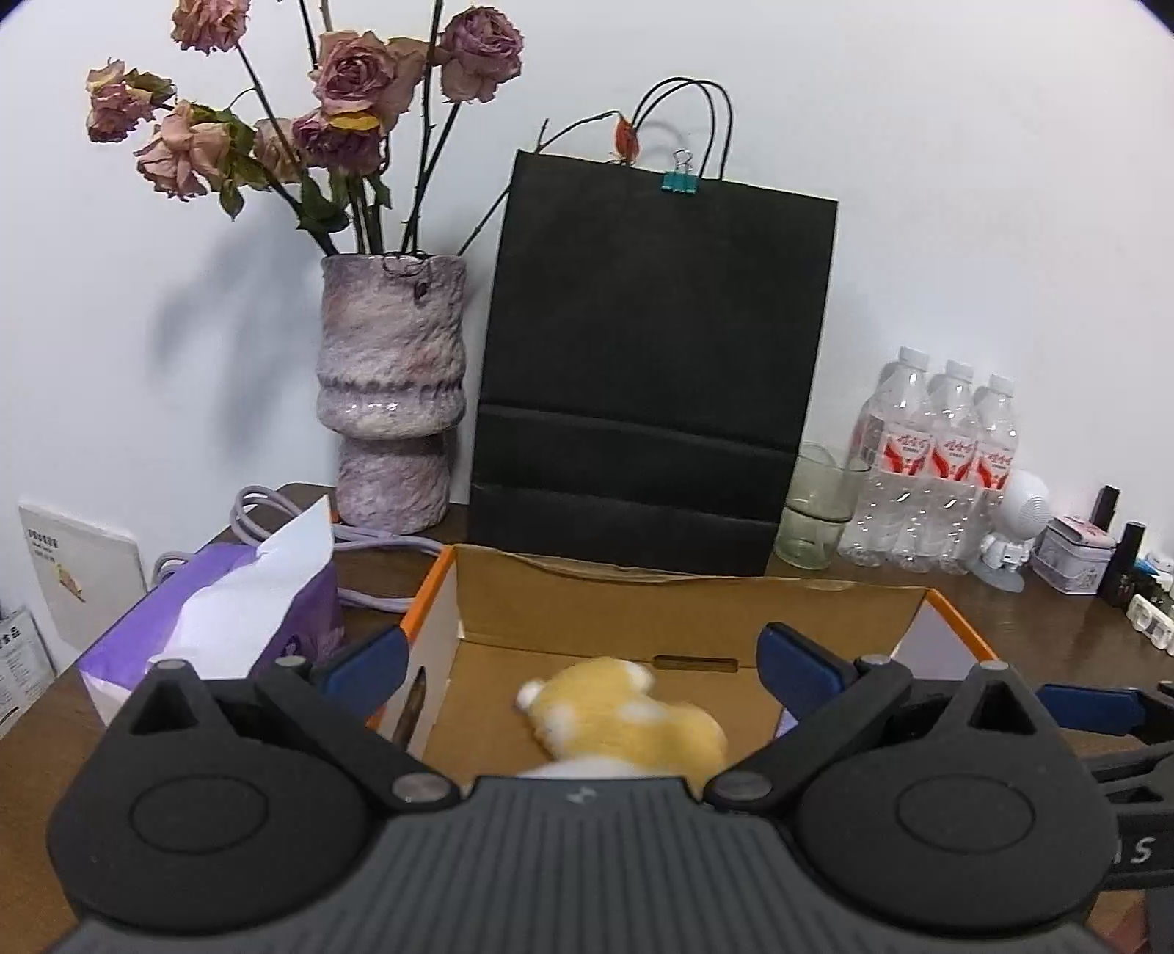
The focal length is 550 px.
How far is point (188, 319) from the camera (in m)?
0.51
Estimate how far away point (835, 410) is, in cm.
51.9
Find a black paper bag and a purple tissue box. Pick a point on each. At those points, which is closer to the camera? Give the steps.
Black paper bag: pixel (654, 339), depth ≈ 39.8 cm
Purple tissue box: pixel (315, 641), depth ≈ 26.8 cm
Compare the depths: 26.8 < 39.8
Closer: purple tissue box
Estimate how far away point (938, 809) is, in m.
0.05
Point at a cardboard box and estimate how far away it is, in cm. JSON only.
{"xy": [491, 621], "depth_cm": 33.9}
